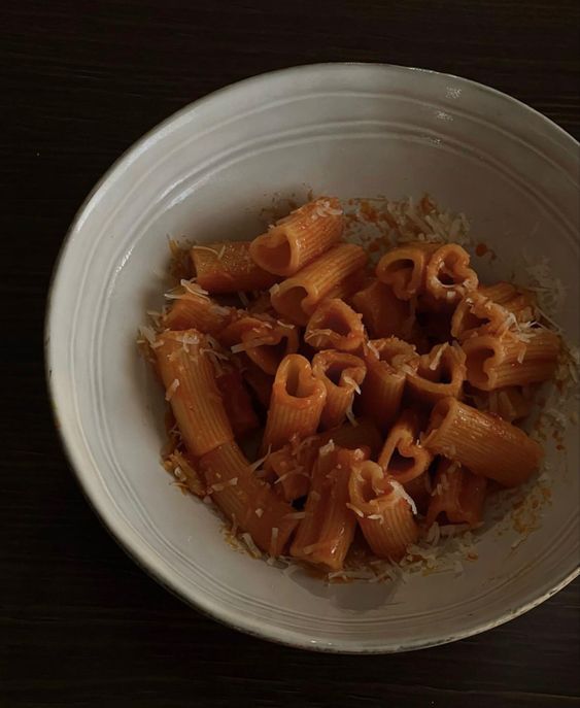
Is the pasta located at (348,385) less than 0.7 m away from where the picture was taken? yes
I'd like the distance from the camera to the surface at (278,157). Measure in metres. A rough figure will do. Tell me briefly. The surface at (278,157) sits about 0.50 m away.
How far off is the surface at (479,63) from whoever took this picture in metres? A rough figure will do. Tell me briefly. It's 0.57 m away.
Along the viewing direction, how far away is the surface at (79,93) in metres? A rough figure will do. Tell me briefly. I'd estimate 0.55 m.
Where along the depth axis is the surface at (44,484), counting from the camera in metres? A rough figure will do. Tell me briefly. The surface at (44,484) sits about 0.48 m away.
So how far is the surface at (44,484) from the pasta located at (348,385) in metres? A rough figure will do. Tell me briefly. roughly 0.12 m
